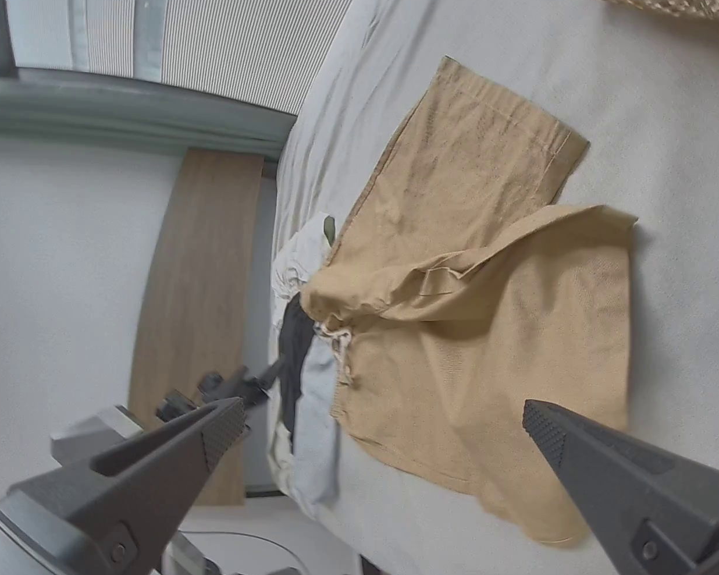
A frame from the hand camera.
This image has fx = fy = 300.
The surface at (x=211, y=179) appears at a camera distance of 129.3 cm.
The surface at (x=300, y=38) appears at a camera distance of 97.9 cm.
The surface at (x=137, y=151) appears at a camera distance of 123.5 cm.
The surface at (x=361, y=267) appears at a camera distance of 44.1 cm.
The surface at (x=456, y=48) appears at a camera distance of 27.8 cm.
The surface at (x=327, y=316) appears at a camera distance of 49.4 cm.
As the crow flies, the surface at (x=456, y=48) to the surface at (x=327, y=316) is 42.5 cm.
The depth of the surface at (x=503, y=217) is 22.6 cm.
